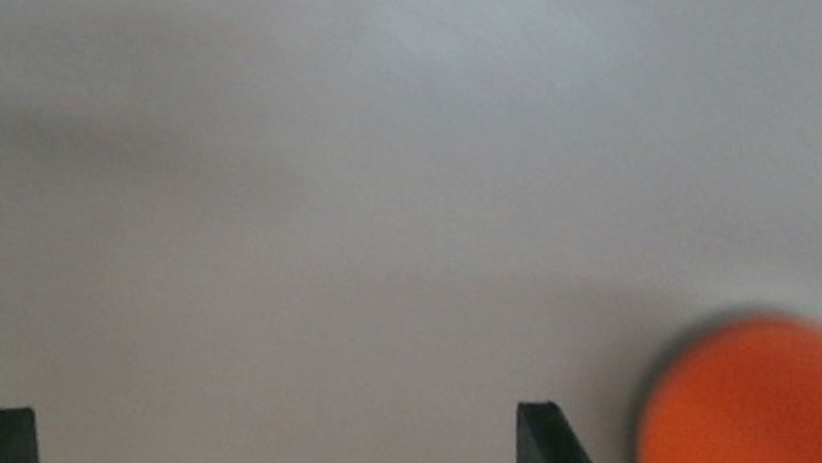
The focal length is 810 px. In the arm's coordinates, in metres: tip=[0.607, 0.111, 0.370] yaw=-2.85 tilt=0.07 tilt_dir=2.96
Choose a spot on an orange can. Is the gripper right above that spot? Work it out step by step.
Orange can: at (776, 430)
Where the gripper would land: (276, 132)
Error right in the image ≈ 0.281 m
Error up in the image ≈ -0.160 m
Image right, in the arm's axes = (cos(yaw), sin(yaw)) = (cos(-2.85), sin(-2.85)) = (-0.958, -0.287)
Image up, in the arm's axes = (-sin(yaw), cos(yaw)) = (0.287, -0.958)
Move = error right × image right + error up × image up = 0.281 × (-0.958, -0.287) + (-0.160) × (0.287, -0.958) = (-0.315, 0.073) m
Goal = tip + move = (0.607, 0.111) + (-0.315, 0.073) = (0.292, 0.184) m
Distance to move = √((-0.315)² + 0.073²) = 0.323 m
Lined up (within 0.02 m)? 0.323 ≥ 0.02, so no
